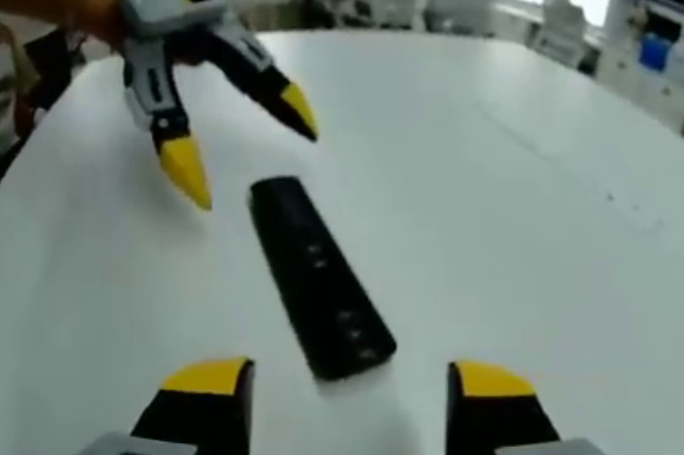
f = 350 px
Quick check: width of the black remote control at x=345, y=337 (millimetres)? 39
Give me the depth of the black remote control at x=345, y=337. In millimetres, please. 157
